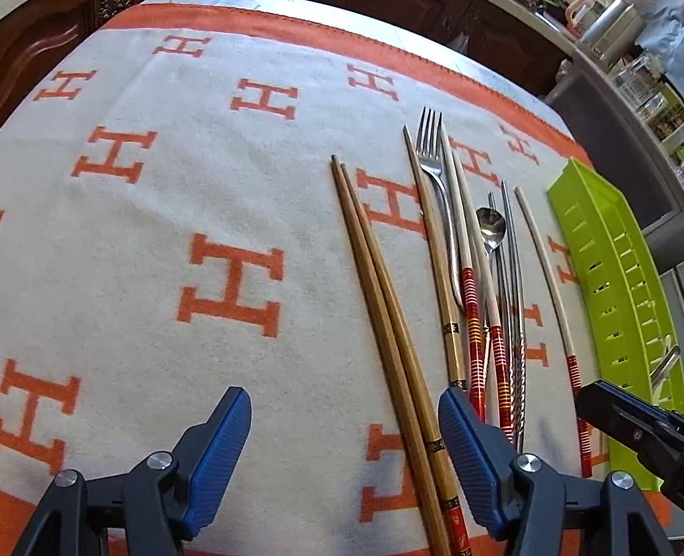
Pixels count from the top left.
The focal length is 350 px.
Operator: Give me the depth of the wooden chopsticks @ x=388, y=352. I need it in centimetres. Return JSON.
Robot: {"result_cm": 15.7}
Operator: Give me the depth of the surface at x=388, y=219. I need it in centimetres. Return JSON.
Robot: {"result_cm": 20.1}
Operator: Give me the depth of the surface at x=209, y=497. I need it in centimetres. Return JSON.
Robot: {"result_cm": 6.9}
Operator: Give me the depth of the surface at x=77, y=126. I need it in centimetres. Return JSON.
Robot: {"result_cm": 16.3}
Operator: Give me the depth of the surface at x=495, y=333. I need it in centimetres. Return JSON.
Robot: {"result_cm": 17.6}
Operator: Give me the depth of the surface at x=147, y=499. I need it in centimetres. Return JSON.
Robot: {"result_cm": 5.5}
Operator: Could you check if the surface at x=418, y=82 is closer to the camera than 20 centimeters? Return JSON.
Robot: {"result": false}
